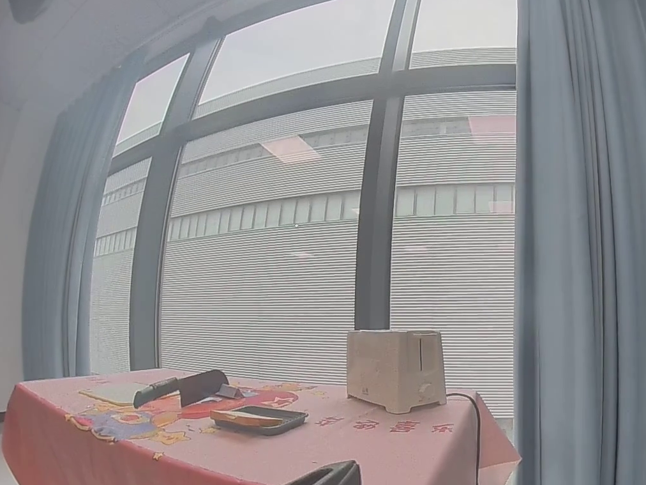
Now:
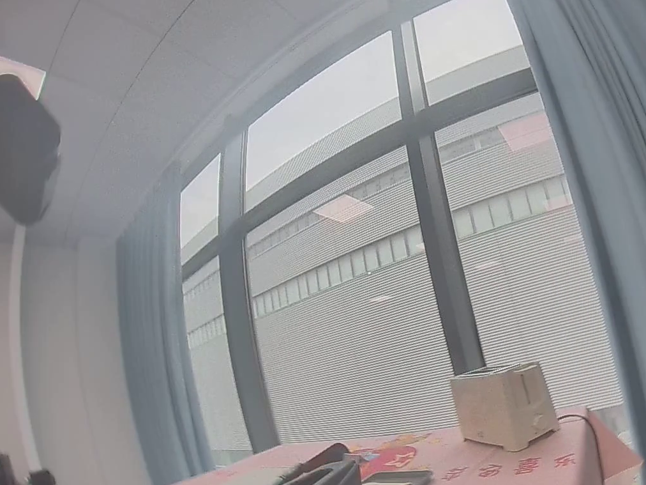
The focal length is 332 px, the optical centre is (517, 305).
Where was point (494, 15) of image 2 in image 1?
[502, 9]
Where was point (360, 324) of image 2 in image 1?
[273, 267]
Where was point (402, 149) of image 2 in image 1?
[367, 106]
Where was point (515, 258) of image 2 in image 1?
[444, 241]
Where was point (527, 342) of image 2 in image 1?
[434, 325]
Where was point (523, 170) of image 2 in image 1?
[479, 167]
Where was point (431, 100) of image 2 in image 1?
[412, 65]
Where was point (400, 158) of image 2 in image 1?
[363, 118]
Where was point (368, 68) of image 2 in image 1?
[362, 19]
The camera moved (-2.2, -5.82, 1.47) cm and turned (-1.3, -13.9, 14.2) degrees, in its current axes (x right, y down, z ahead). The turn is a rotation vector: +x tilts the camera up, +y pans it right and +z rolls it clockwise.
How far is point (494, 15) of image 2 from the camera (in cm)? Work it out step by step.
Same point in image 1: (502, 9)
Lens distortion: too large to triangulate
Estimated depth: about 128.9 cm
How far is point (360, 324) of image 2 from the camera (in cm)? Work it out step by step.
Same point in image 1: (273, 267)
Lens distortion: too large to triangulate
Estimated depth: about 147.0 cm
